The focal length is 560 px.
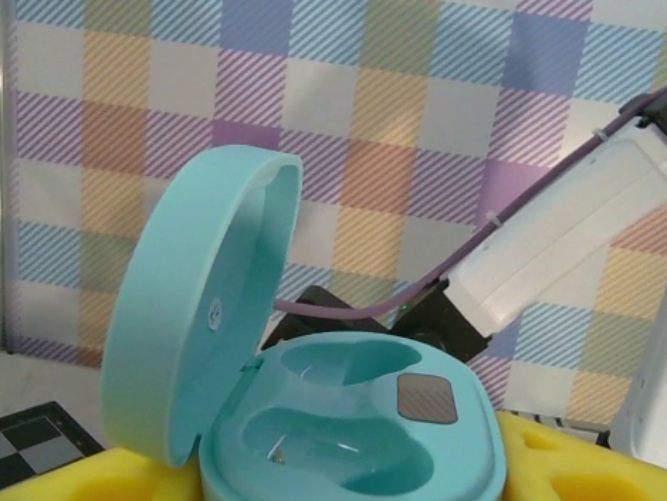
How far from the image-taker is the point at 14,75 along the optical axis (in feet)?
2.396

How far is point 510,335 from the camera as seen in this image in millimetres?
747

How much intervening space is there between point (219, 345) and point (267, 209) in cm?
2.3

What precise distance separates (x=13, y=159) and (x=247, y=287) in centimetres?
79.5

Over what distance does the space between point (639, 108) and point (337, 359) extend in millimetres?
362

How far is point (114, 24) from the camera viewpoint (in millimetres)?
700

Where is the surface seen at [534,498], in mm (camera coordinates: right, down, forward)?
(23, 28, 63)

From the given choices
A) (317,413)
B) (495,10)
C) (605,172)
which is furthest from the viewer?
(495,10)

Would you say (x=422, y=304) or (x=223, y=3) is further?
(x=223, y=3)

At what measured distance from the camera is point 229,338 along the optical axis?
8.9cm

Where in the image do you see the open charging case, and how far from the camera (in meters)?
(344, 447), 0.074 meters

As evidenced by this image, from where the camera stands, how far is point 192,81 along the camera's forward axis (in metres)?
0.709

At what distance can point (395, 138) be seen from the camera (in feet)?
2.298

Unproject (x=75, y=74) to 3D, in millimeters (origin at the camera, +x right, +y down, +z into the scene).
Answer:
(-333, -228, 722)

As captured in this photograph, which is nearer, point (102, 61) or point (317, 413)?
point (317, 413)

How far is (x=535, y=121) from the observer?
2.220ft

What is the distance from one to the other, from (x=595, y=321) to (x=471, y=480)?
0.749 meters

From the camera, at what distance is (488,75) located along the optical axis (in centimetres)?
66.9
